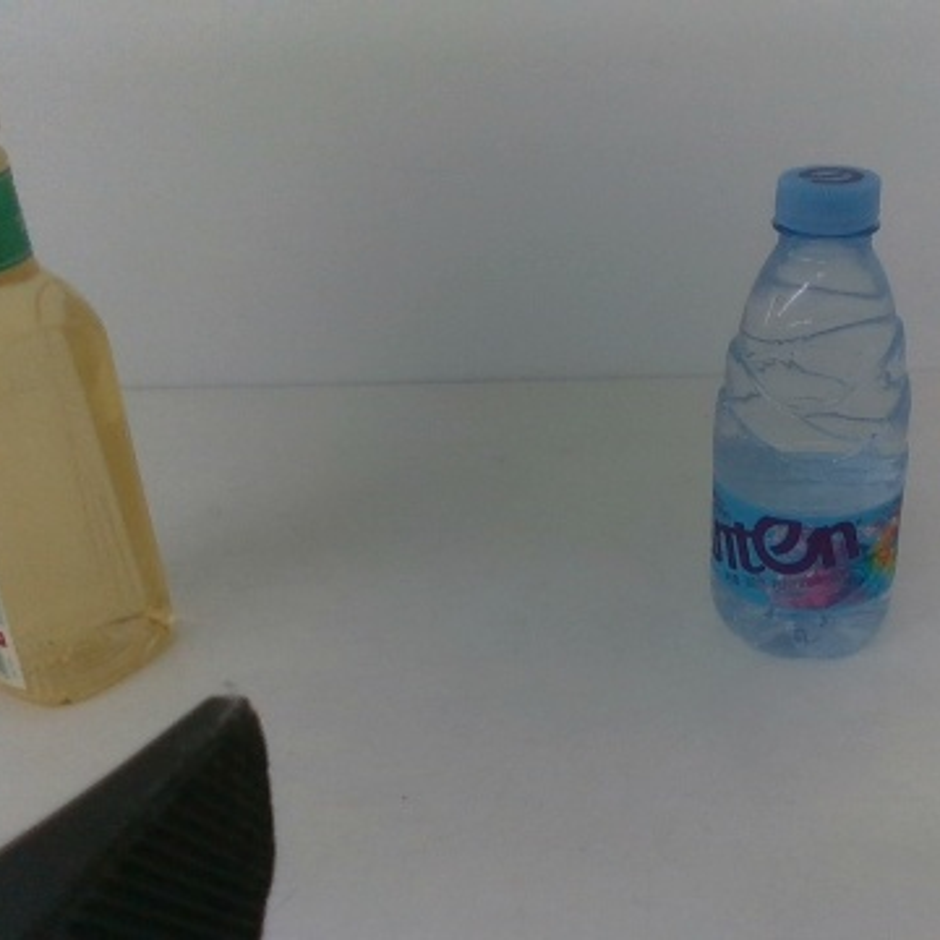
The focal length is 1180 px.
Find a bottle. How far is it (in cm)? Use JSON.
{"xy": [813, 395], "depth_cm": 36.6}
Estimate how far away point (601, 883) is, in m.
0.326
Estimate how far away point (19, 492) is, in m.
0.366
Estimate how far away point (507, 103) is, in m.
0.570
